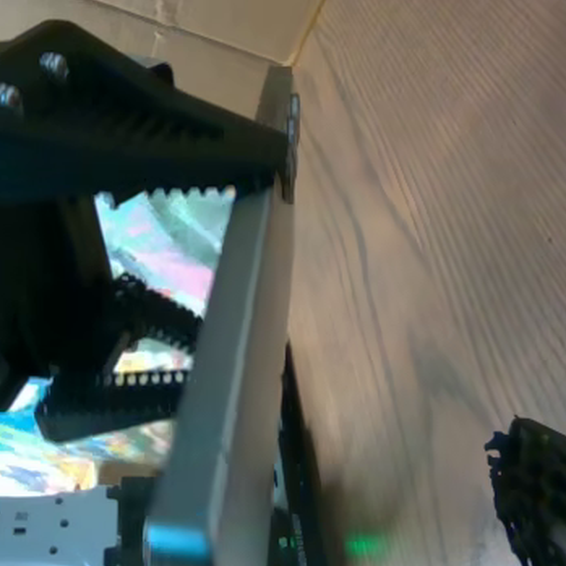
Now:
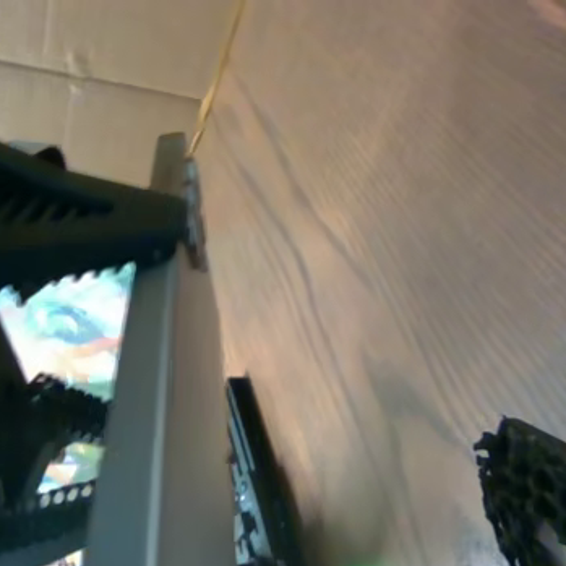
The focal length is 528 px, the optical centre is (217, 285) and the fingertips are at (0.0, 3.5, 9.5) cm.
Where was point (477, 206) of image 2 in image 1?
[554, 200]
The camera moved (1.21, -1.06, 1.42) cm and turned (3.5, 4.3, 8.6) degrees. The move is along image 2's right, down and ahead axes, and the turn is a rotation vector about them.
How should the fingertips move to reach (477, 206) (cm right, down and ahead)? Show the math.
In image 1: (554, 200)
Lens distortion: small, but the parallax is too slight for a reliable depth
Depth ≈ 28.4 cm
Right of the camera = (x − centre x) × depth ÷ focal length = (477 − 217) × 28.4 ÷ 528 = 14.0 cm
Down from the camera = (y − centre y) × depth ÷ focal length = (206 − 285) × 28.4 ÷ 528 = -4.2 cm
From the fingertips = (right, down, depth) − fingertips = (14.0, -4.2, 28.4) − (0.0, 3.5, 9.5) = (14.0, -7.7, 18.9) cm
Between the fingers? no
